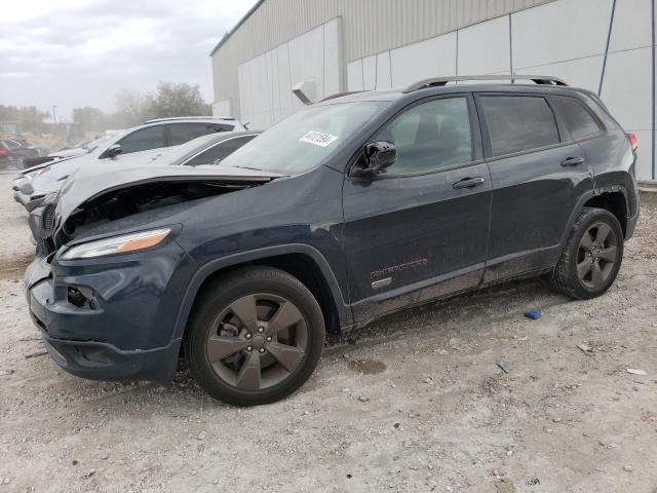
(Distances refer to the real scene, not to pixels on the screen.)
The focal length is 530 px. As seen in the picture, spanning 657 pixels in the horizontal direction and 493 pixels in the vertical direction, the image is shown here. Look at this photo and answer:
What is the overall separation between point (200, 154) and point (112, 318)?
4.19m

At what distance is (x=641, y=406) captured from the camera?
280cm

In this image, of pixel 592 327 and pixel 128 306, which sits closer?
pixel 128 306

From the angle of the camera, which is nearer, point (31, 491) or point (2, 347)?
point (31, 491)

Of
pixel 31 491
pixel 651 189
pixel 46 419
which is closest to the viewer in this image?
pixel 31 491

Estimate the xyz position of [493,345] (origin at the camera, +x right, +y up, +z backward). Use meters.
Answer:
(1.14, -0.68, -3.62)

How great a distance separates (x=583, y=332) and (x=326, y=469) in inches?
90.7

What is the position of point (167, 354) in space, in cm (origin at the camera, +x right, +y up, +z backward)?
(-81, -54, -264)

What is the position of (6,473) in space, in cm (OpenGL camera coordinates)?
(-151, -106, -246)

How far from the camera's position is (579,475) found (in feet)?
7.55

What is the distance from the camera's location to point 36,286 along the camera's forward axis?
9.75 feet

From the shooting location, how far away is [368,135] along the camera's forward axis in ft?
10.3

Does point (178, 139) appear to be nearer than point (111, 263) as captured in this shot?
No

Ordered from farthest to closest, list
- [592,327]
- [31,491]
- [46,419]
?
[592,327] → [46,419] → [31,491]

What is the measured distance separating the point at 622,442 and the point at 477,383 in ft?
2.64

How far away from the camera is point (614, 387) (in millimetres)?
3002

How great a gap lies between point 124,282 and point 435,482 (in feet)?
5.52

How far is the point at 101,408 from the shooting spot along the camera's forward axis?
2.99m

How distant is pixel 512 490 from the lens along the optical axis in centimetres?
222

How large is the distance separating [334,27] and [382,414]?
59.4ft

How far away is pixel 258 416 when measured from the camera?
112 inches

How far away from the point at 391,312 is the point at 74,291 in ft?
5.94

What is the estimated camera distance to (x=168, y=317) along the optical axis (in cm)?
259
